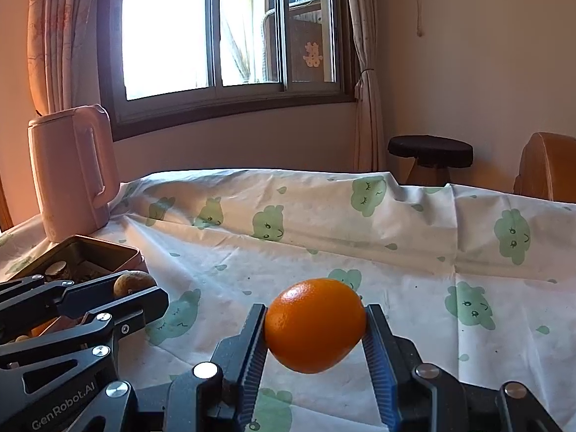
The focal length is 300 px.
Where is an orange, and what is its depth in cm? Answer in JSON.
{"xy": [313, 324], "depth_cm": 10.0}
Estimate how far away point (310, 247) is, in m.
0.34
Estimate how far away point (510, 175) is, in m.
1.93
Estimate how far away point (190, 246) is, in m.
0.35
